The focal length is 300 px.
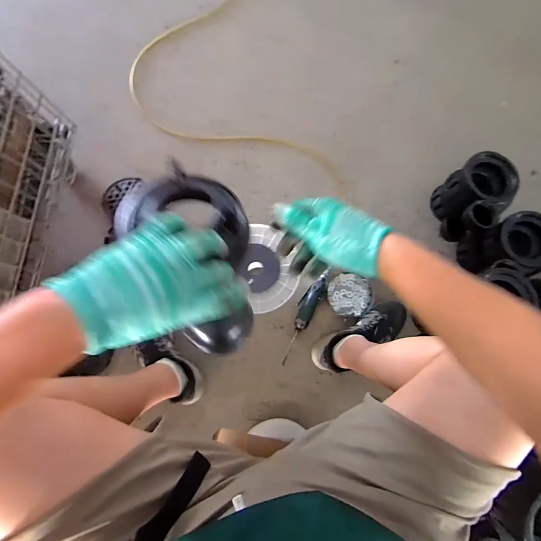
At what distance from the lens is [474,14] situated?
2.825 feet

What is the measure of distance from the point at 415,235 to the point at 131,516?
0.89 metres

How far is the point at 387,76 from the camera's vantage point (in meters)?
1.05

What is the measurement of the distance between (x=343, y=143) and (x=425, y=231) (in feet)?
1.75

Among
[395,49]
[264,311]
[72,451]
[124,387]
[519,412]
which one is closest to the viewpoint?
[519,412]

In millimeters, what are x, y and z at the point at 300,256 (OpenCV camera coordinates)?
(43, -19, 406)

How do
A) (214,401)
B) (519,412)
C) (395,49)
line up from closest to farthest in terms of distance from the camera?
(519,412), (214,401), (395,49)

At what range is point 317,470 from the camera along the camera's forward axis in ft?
1.34

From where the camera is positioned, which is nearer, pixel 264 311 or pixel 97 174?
pixel 264 311

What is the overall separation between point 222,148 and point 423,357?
82.2 cm

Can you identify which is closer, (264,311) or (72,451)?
(72,451)

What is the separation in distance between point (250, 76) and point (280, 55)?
0.430ft

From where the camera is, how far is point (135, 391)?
0.51 m

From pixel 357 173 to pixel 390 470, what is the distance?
3.537 ft

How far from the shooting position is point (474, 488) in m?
0.34

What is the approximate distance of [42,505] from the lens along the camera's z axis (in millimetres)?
324

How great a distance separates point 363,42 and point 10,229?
3.874ft

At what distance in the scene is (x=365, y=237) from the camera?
0.31m

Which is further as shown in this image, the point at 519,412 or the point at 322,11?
the point at 322,11

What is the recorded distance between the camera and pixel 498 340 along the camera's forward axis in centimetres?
24.5

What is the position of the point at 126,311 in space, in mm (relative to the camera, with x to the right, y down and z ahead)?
(-125, 36, 268)

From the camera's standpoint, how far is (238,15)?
104.0 cm

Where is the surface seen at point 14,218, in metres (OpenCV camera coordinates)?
(-0.495, -0.101, 0.614)
